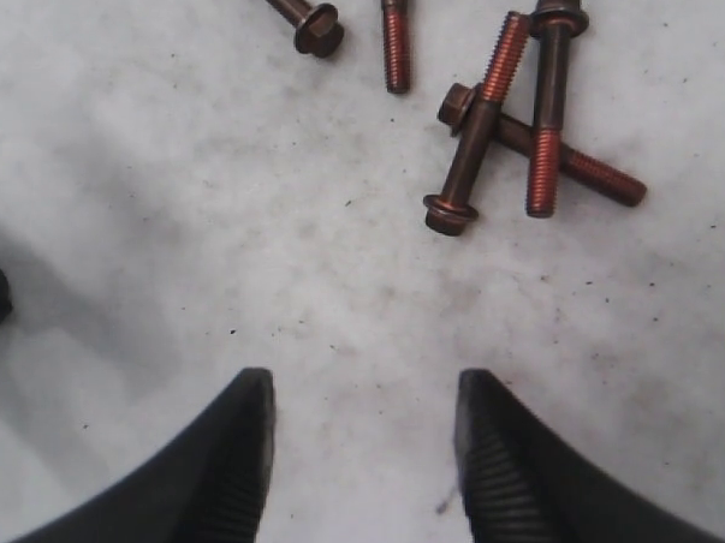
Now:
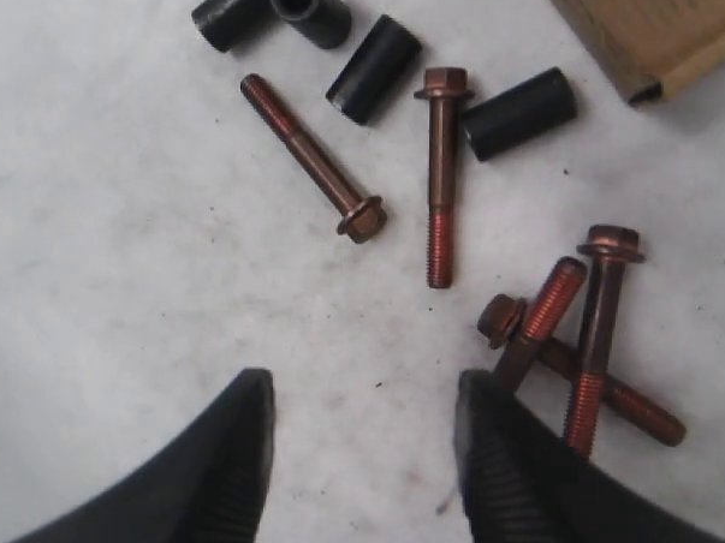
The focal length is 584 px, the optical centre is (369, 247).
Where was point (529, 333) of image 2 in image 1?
[486, 96]
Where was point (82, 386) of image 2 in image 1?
[49, 258]
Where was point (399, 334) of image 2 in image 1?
[365, 149]
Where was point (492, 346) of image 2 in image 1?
[451, 134]
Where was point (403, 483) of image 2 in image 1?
[381, 300]
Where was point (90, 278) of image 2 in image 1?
[54, 144]
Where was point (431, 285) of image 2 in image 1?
[390, 89]
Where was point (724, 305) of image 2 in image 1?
[667, 66]
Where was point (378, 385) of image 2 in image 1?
[347, 203]
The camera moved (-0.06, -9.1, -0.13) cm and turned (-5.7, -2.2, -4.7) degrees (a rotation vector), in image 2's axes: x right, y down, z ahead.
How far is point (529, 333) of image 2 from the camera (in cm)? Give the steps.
Same point in image 1: (486, 96)
Lens distortion: small
Corrected for the turn = (486, 96) rotated by (5.7, 2.2, 4.7) degrees = (528, 42)
Disparity in y = 42 - 333 = -291 px
Pixels from centre = 42 - 247 = -205 px
Depth = (focal length · move down - pixels from centre · move ahead) / disparity = (584 · (-9.1) - (-205) · (-0.13)) / (-291) = (-5314.4 - 26.65) / (-291) = -5341.05 / (-291) = 18.4 cm
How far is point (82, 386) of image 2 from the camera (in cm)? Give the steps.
Same point in image 1: (49, 258)
Lens distortion: small
Corrected for the turn = (49, 258) rotated by (5.7, 2.2, 4.7) degrees = (79, 175)
Disparity in y = 175 - 386 = -211 px
Pixels from centre = 175 - 247 = -72 px
Depth = (focal length · move down - pixels from centre · move ahead) / disparity = (584 · (-9.1) - (-72) · (-0.13)) / (-211) = (-5314.4 - 9.36) / (-211) = -5323.76 / (-211) = 25.2 cm
